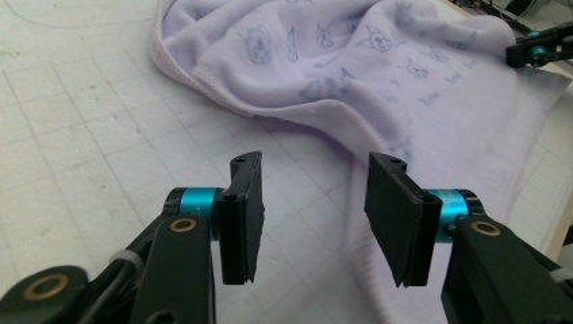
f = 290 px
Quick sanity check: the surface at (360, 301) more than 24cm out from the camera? No.
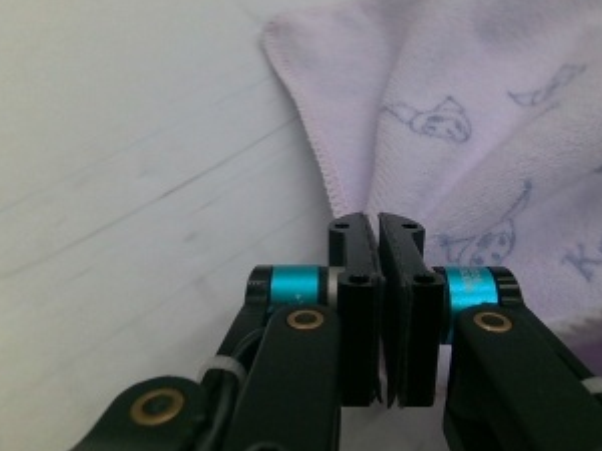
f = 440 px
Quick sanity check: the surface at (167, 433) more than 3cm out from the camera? Yes.
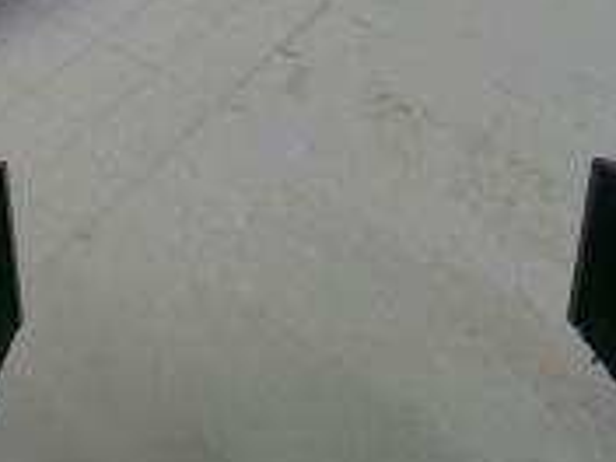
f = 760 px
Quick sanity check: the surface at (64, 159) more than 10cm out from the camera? Yes.
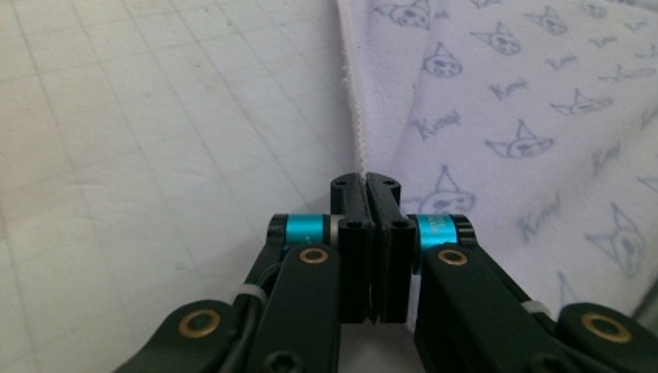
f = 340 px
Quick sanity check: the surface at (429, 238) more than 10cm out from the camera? No.
